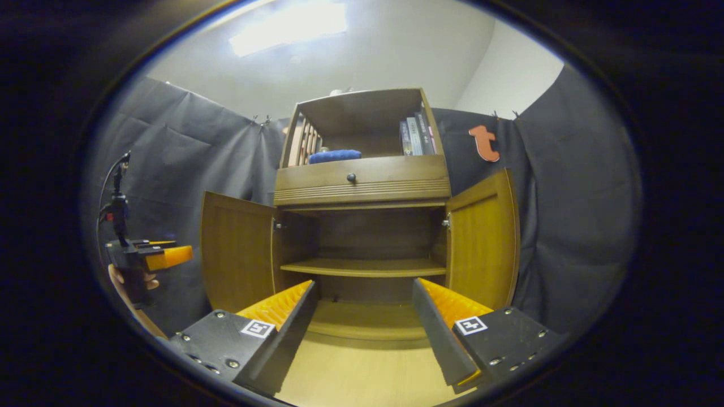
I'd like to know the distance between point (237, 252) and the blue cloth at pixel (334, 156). That's roughly 0.420 m.
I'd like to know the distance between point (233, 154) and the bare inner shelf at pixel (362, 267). That's roughly 0.888 m.
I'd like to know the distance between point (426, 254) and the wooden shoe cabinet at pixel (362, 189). That's roughly 0.489 m.
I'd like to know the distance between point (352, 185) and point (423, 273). That's roughly 0.339 m.
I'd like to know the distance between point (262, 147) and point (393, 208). That's roughly 0.914 m.
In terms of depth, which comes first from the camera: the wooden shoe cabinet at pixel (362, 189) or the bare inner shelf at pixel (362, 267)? The wooden shoe cabinet sits closer.
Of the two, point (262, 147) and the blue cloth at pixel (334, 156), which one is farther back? Point (262, 147) sits farther back.
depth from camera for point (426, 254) It's roughly 0.748 m from the lens.
